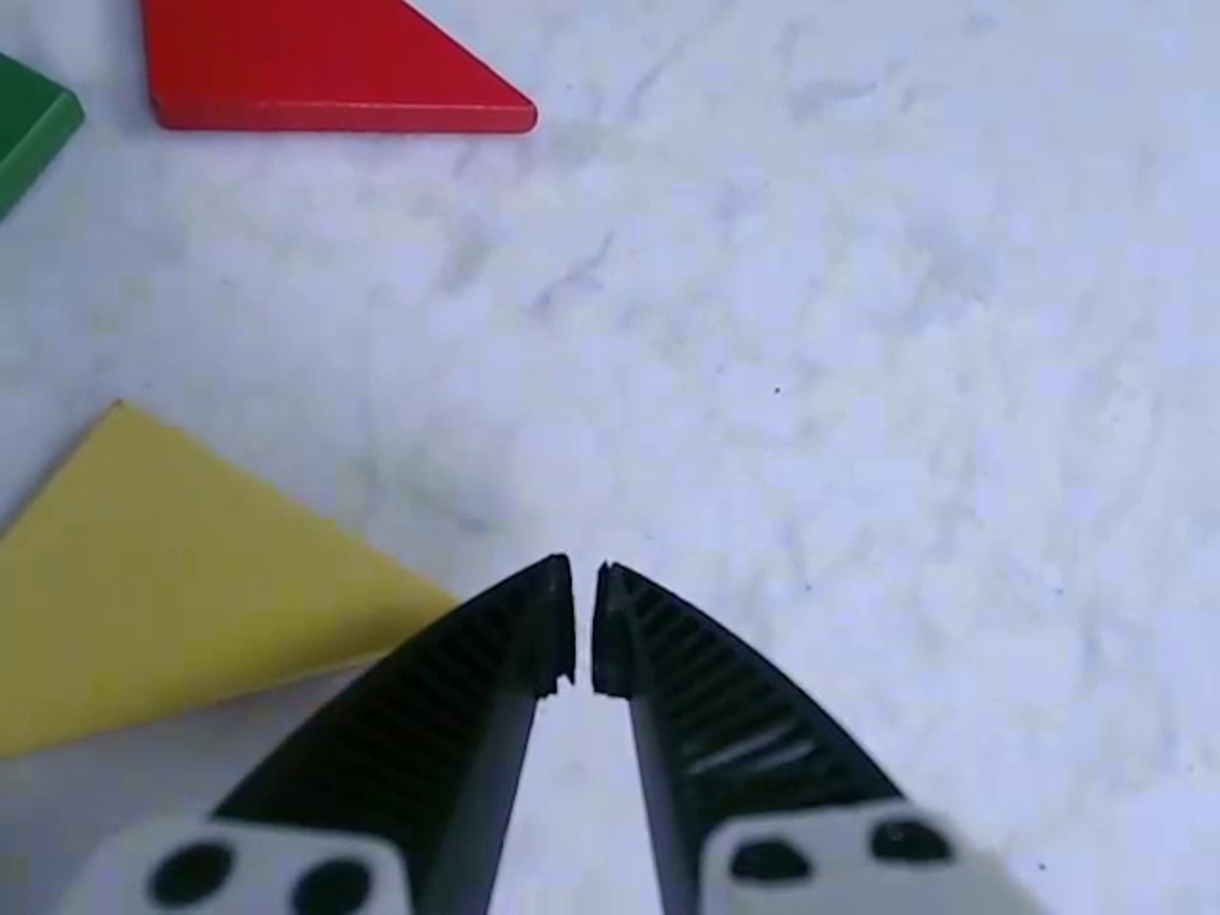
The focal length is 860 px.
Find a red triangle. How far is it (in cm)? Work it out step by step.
Location: (307, 58)
Opposite edges: (144, 63), (489, 68)
Size in the image = √((489 − 144)² + (68 − 63)²) = 345 px
True size ≈ 6.0 cm
Distance from the camera = focal length × true size ÷ size in the image = 860 × 6.0 ÷ 345 = 15.0 cm
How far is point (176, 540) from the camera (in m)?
0.133
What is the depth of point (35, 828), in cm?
12.4
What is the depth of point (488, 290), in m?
0.164
